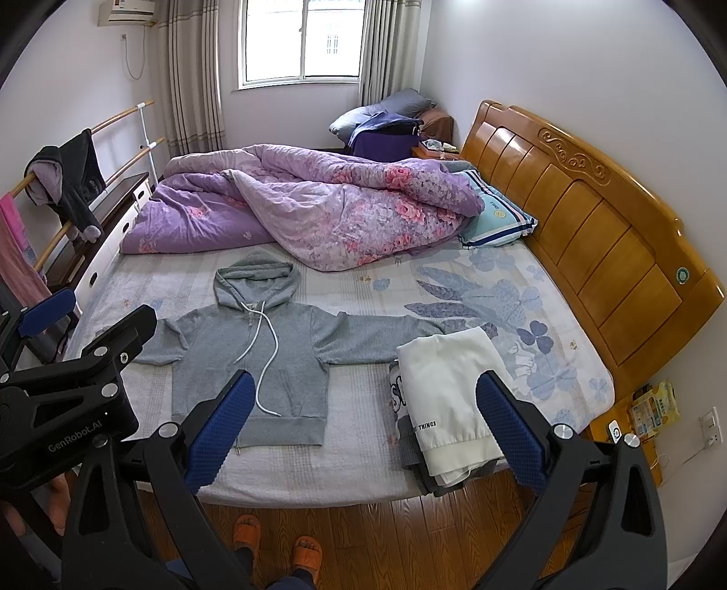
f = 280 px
Say the depth of the grey hoodie at column 276, row 358. I need it in centimeters. -> 72.3
distance camera pixel column 407, row 504
I need it in centimeters. -> 85.5
For the log: distance between pixel column 390, row 73 and the grey hoodie at column 276, row 358 in centimeters? -> 301.3
